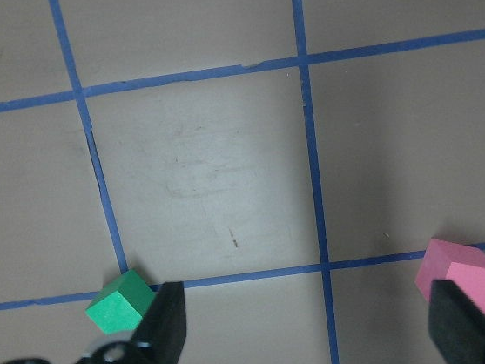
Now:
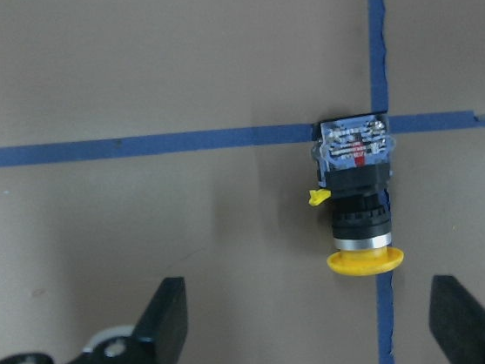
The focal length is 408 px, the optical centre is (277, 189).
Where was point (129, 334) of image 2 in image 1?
on the gripper
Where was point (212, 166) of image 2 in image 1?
[446, 54]
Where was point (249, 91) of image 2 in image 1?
[467, 11]
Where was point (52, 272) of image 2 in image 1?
[364, 113]
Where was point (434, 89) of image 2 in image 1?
out of view
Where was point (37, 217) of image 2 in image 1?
[358, 85]
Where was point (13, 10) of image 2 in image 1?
out of view
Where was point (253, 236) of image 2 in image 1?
[464, 91]
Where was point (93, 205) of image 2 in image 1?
[386, 77]
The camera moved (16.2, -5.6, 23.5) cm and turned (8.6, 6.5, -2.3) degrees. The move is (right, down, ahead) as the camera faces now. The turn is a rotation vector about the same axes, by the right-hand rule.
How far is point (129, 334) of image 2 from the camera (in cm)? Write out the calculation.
Same point in image 1: it moves with the camera, so can't triangulate
Depth ≈ 11.0 cm
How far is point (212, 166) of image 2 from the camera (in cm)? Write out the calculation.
Same point in image 1: (446, 54)
Lens distortion: small
Without the rotation = (446, 54) rotated by (-8.6, -6.5, 2.3) degrees = (393, 128)
Parallax in x = 393 − 212 = 181 px
Pixels from centre = 393 − 277 = 116 px
Depth = (focal length × move right − pixels from centre × move ahead) ÷ parallax = (408 × 16.2 − 116 × 23.5) ÷ 181 = (6609.6 − 2726) ÷ 181 = 3883.6 ÷ 181 = 21.5 cm
